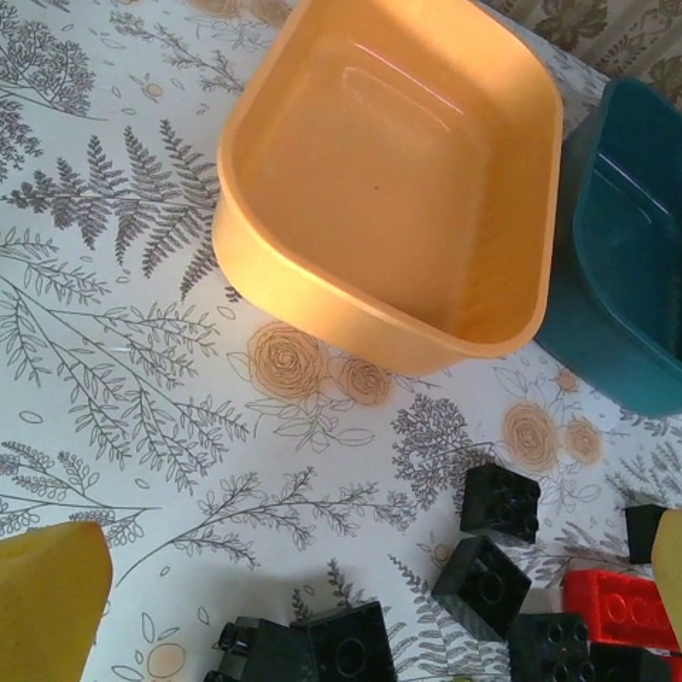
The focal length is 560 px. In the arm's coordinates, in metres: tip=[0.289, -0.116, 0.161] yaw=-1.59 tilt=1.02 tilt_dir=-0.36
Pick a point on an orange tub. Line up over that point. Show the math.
Orange tub: at (391, 141)
Spot straight below the gripper: (196, 592)
Offset right in the image ≈ 0.084 m
Offset up in the image ≈ 0.261 m
Image right, in the arm's axes = (cos(yaw), sin(yaw)) = (cos(-1.59), sin(-1.59)) = (-0.019, -1.000)
Image up, in the arm's axes = (-sin(yaw), cos(yaw)) = (1.000, -0.019)
Move = offset right × image right + offset up × image up = 0.084 × (-0.019, -1.000) + 0.261 × (1.000, -0.019) = (0.259, -0.089) m
New position = tip + move = (0.289, -0.116) + (0.259, -0.089) = (0.548, -0.205) m
Distance to move = √(0.259² + (-0.089)²) = 0.274 m
Lined up before the move (within 0.02 m)? 0.274 ≥ 0.02, so no
